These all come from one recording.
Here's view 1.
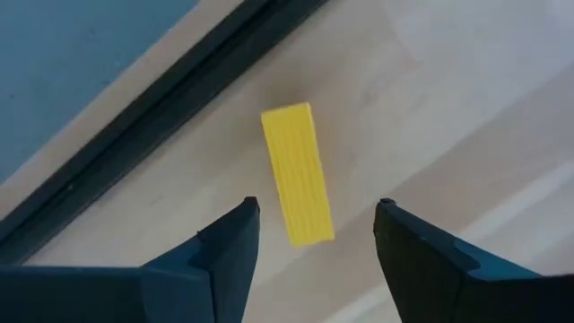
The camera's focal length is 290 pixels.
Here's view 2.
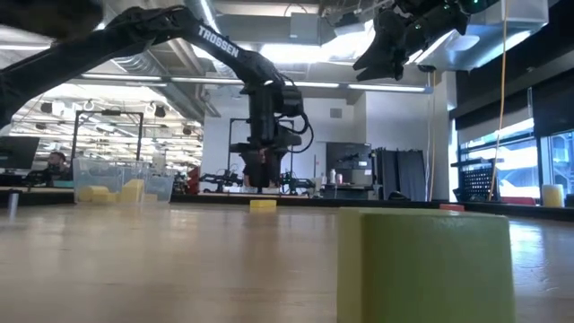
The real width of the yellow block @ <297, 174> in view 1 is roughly 2.3 centimetres.
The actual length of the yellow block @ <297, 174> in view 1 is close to 7.1 centimetres.
